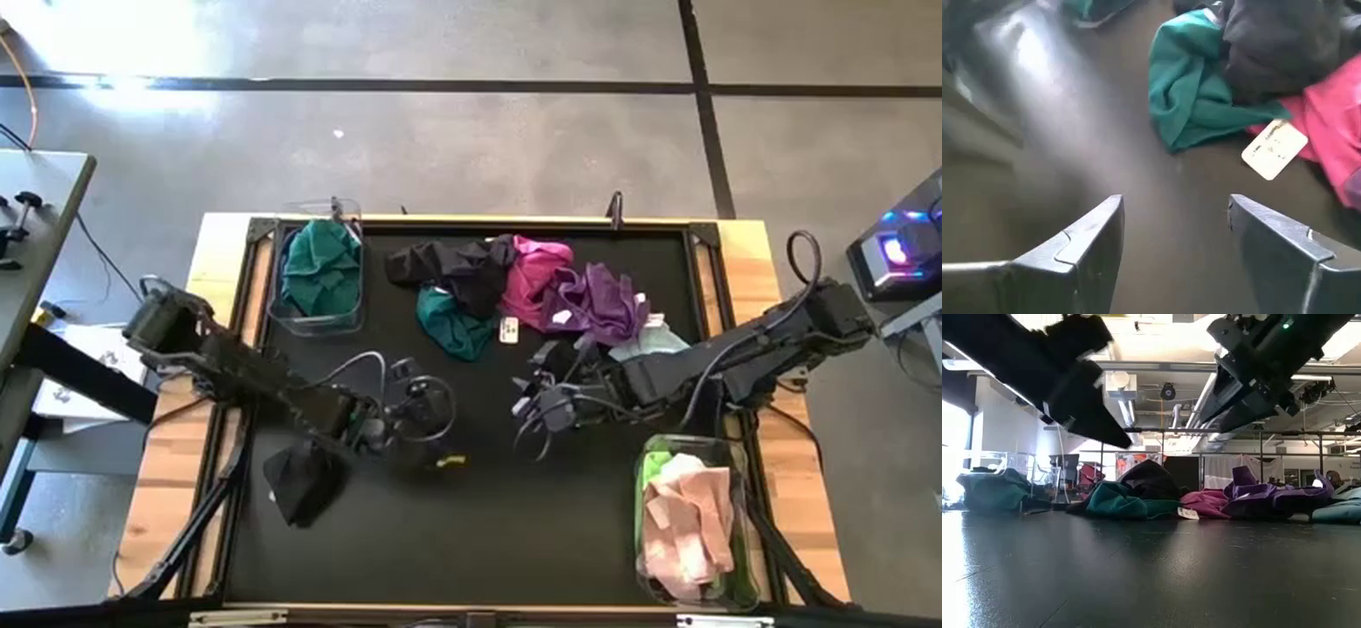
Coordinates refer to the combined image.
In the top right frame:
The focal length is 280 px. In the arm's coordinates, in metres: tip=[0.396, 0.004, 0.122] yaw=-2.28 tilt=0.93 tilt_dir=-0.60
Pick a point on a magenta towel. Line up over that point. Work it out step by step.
Magenta towel: pixel (1358, 87)
Where the gripper would land: (1191, 268)
Offset right in the picture ≈ 0.146 m
Offset up in the picture ≈ 0.128 m
Picture right, in the arm's axes = (cos(yaw), sin(yaw)) = (cos(-2.28), sin(-2.28)) = (-0.651, -0.759)
Picture up, in the arm's axes = (-sin(yaw), cos(yaw)) = (0.759, -0.651)
Move = offset right × picture right + offset up × picture up = 0.146 × (-0.651, -0.759) + 0.128 × (0.759, -0.651) = (0.002, -0.194) m
Target = tip + move = (0.396, 0.004) + (0.002, -0.194) = (0.398, -0.190) m
Distance to move = √(0.002² + (-0.194)²) = 0.194 m
Already lined up (within 0.02 m)? 0.194 ≥ 0.02, so no
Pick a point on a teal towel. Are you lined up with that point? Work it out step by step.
Teal towel: pixel (1188, 84)
Where the gripper would land: (1191, 268)
Offset right in the picture ≈ 0.008 m
Offset up in the picture ≈ 0.157 m
Picture right, in the arm's axes = (cos(yaw), sin(yaw)) = (cos(-2.28), sin(-2.28)) = (-0.651, -0.759)
Picture up, in the arm's axes = (-sin(yaw), cos(yaw)) = (0.759, -0.651)
Move = offset right × picture right + offset up × picture up = 0.008 × (-0.651, -0.759) + 0.157 × (0.759, -0.651) = (0.114, -0.108) m
Target = tip + move = (0.396, 0.004) + (0.114, -0.108) = (0.510, -0.104) m
Distance to move = √(0.114² + (-0.108)²) = 0.157 m
Lined up (within 0.02 m)? 0.157 ≥ 0.02, so no
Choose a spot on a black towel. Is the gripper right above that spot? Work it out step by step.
Black towel: pixel (1288, 44)
Where the gripper would land: (1191, 268)
Offset right in the picture ≈ 0.091 m
Offset up in the picture ≈ 0.155 m
Picture right, in the arm's axes = (cos(yaw), sin(yaw)) = (cos(-2.28), sin(-2.28)) = (-0.651, -0.759)
Picture up, in the arm's axes = (-sin(yaw), cos(yaw)) = (0.759, -0.651)
Move = offset right × picture right + offset up × picture up = 0.091 × (-0.651, -0.759) + 0.155 × (0.759, -0.651) = (0.058, -0.170) m
Target = tip + move = (0.396, 0.004) + (0.058, -0.170) = (0.454, -0.166) m
Distance to move = √(0.058² + (-0.170)²) = 0.180 m
Lined up (within 0.02 m)? 0.180 ≥ 0.02, so no
